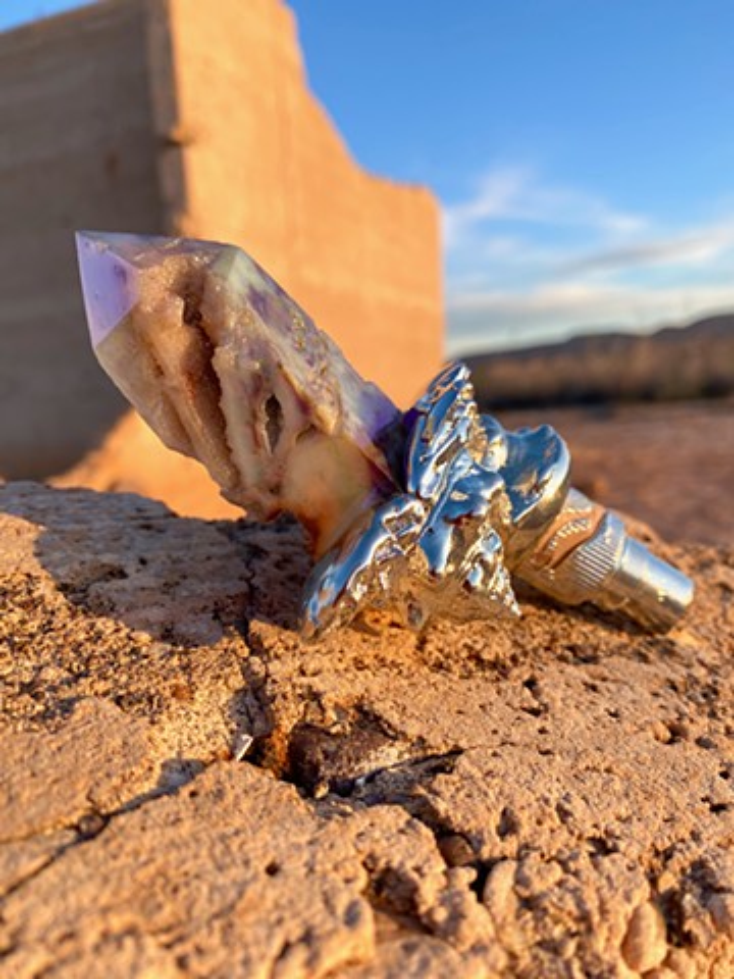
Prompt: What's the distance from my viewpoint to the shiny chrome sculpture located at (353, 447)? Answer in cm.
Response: about 26.1 centimeters

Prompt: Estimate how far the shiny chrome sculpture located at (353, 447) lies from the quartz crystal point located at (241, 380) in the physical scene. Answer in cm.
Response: about 2.6 centimeters

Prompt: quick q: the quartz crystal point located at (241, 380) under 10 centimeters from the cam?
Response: no

